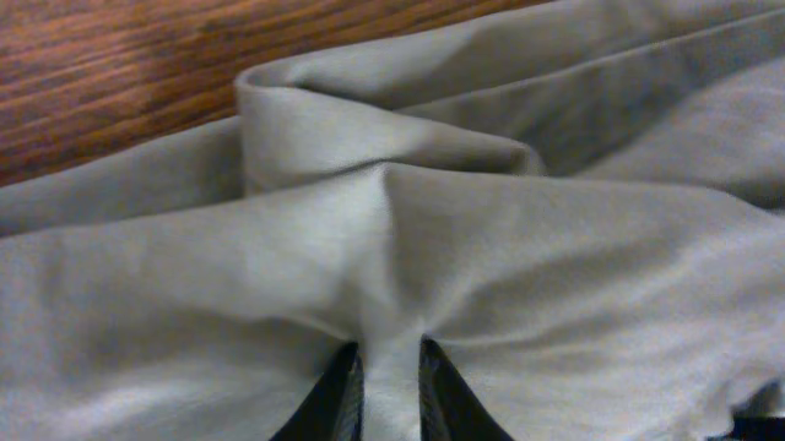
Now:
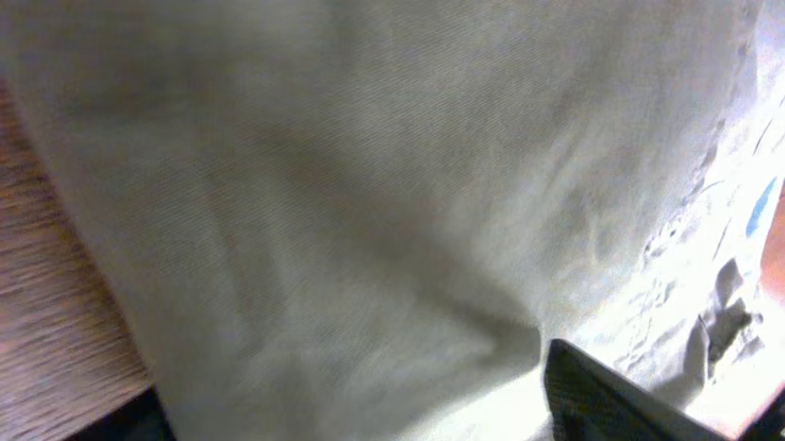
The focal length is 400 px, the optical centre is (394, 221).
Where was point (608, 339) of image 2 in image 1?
out of view
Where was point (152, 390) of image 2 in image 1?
on the gripper
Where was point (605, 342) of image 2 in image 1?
out of view
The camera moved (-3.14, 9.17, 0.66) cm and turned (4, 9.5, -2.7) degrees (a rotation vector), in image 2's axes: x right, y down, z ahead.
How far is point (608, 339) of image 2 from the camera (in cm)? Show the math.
In image 1: out of view, so can't triangulate
Estimated depth ≈ 18.9 cm
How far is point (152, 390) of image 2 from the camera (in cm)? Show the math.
In image 1: it moves with the camera, so can't triangulate
Estimated depth ≈ 7.0 cm
